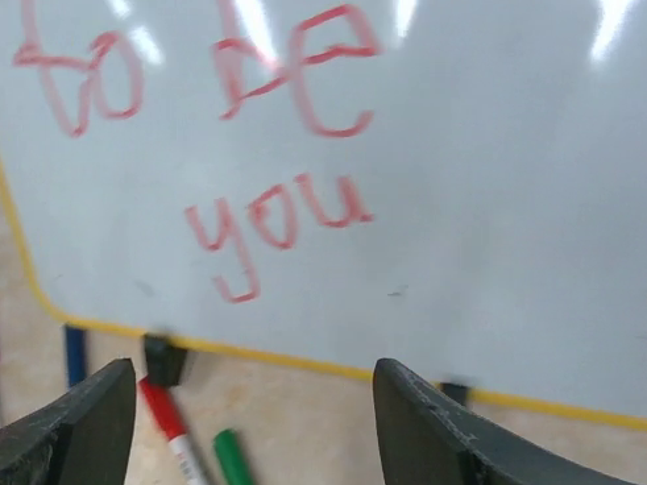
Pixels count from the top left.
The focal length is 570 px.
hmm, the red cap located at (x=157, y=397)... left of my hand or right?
Should be left.
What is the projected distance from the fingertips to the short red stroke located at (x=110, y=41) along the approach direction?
Roughly 15.1 cm ahead of the tips.
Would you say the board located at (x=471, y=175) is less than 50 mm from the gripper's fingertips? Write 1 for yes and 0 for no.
0
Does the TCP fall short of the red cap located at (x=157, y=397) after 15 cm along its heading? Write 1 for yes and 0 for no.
0
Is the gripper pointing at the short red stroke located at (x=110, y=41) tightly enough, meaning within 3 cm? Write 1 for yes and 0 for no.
0
